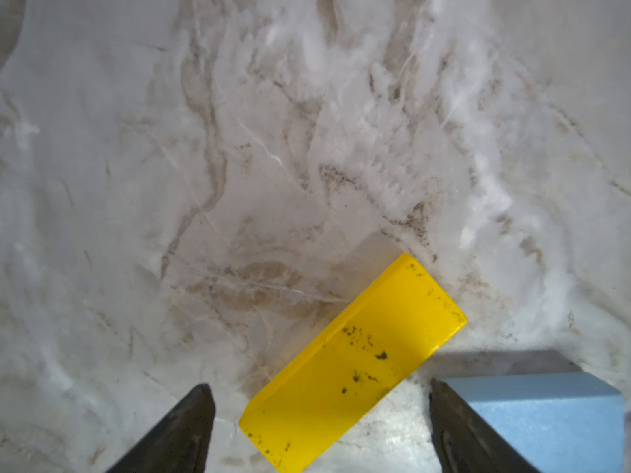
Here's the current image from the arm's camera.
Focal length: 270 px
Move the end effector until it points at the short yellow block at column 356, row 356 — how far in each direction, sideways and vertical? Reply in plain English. 13 mm right and 10 mm up, then it's aligned.
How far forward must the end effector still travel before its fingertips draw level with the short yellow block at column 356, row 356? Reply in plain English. Approximately 8 mm.
